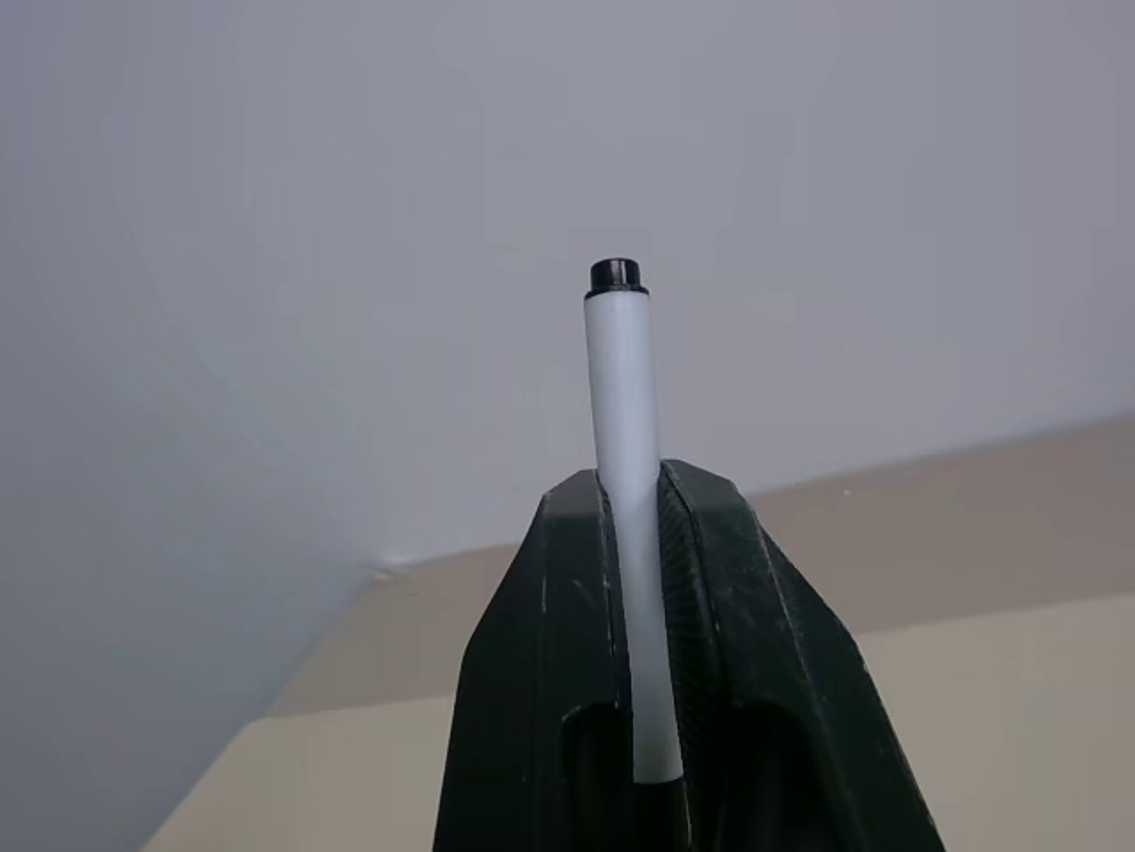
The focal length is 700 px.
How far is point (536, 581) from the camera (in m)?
0.070
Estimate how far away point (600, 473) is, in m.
0.094
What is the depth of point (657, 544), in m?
0.090
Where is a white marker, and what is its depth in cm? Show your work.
Pixel: (625, 480)
Opposite edges: (615, 284), (649, 784)
Size in pixels = sqrt((649 - 615)^2 + (784 - 284)^2) = 501 px
True size ≈ 6.3 cm
Depth = focal length * true size / size in pixels = 700 * 6.3 / 501 = 8.8 cm
